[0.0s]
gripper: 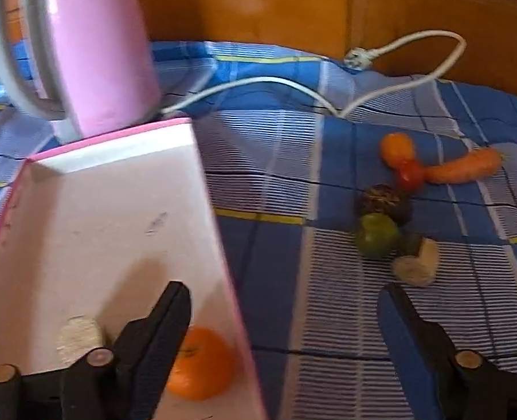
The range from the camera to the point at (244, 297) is 22.2 centimeters.
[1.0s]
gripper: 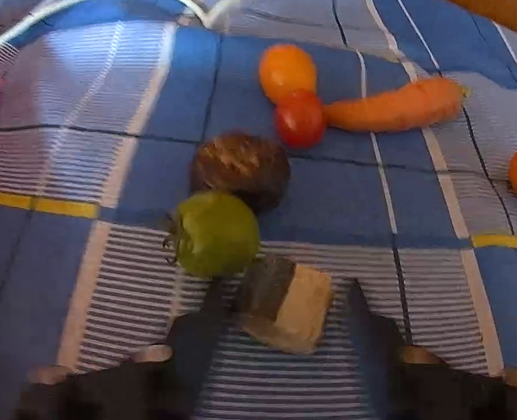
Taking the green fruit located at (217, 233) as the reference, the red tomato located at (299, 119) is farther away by 4.9 centimeters.
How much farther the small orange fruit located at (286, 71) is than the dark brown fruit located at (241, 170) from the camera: 4.0 centimeters.
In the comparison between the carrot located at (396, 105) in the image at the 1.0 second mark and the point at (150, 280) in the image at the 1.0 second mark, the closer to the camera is the point at (150, 280) in the image at the 1.0 second mark.
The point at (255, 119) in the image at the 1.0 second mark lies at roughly 18.9 centimeters from the camera.
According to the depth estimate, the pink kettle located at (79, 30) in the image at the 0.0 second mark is 27.5 centimeters from the camera.
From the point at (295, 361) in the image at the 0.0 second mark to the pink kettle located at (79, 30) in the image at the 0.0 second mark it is 33.4 centimeters.
